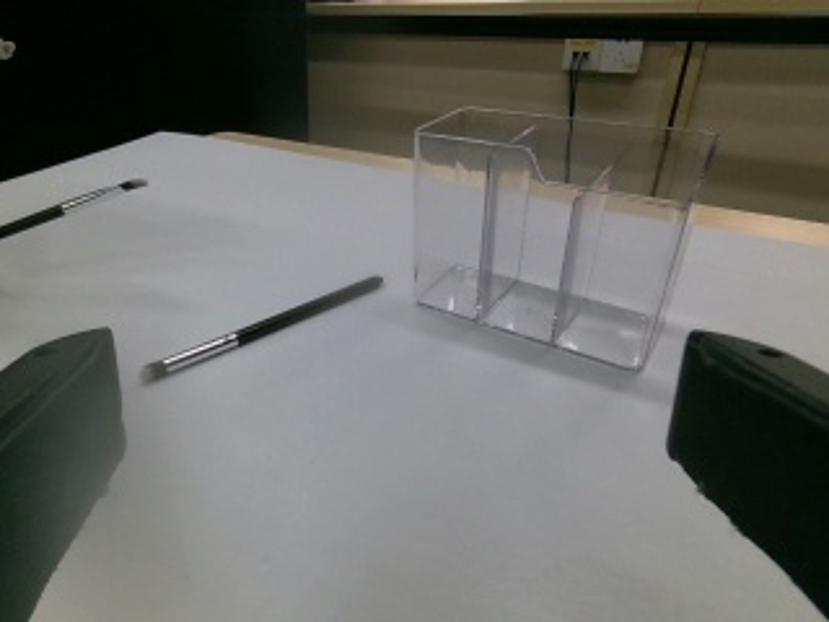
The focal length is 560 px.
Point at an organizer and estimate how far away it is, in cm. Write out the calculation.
Pixel: (555, 195)
Edge pixels: (416, 174), (679, 253)
Size in the image = √((679 − 416)² + (253 − 174)²) = 275 px
Physical size ≈ 12.6 cm
Distance = focal length × physical size ÷ size in the image = 560 × 12.6 ÷ 275 = 25.7 cm
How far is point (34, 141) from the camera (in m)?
0.969
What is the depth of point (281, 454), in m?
0.238
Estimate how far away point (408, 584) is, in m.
0.185
